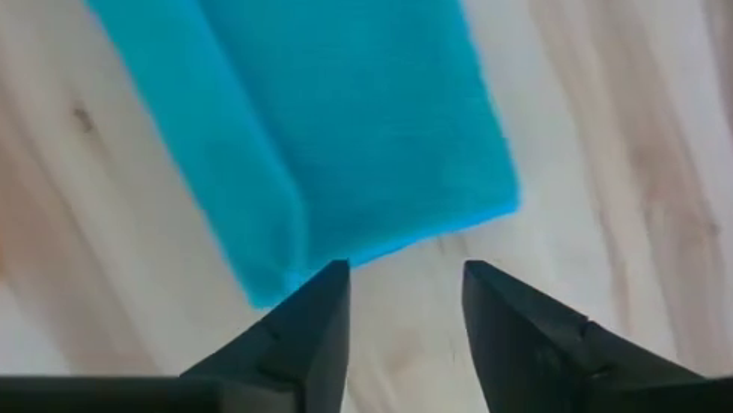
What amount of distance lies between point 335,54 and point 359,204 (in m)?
0.060

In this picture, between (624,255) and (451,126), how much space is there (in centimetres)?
10.1

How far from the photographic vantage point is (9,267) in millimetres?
201

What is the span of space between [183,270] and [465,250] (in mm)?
122

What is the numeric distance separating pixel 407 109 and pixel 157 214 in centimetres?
11.2

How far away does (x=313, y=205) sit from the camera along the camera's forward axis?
0.199m

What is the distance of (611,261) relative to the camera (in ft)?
0.720

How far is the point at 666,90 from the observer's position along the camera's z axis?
203 mm

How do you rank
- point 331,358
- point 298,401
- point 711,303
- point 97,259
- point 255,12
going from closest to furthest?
point 298,401, point 331,358, point 255,12, point 97,259, point 711,303

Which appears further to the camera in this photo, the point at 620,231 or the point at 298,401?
the point at 620,231

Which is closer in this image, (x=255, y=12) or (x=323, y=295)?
(x=323, y=295)

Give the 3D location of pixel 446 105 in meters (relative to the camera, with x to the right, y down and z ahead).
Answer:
(0.032, -0.041, 0.195)

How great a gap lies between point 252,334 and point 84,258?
0.550 ft

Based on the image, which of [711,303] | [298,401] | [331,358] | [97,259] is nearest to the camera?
[298,401]

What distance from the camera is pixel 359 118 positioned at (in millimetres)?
193

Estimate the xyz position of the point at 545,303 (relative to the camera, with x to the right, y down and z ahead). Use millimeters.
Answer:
(30, 16, 83)

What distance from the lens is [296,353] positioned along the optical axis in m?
0.064

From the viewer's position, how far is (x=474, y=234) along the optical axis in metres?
0.212

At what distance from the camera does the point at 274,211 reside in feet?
0.652

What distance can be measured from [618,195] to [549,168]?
0.034 metres

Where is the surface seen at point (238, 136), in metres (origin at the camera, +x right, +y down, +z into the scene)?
(-0.051, -0.028, 0.191)

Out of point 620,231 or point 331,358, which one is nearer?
point 331,358

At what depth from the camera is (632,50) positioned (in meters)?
0.198
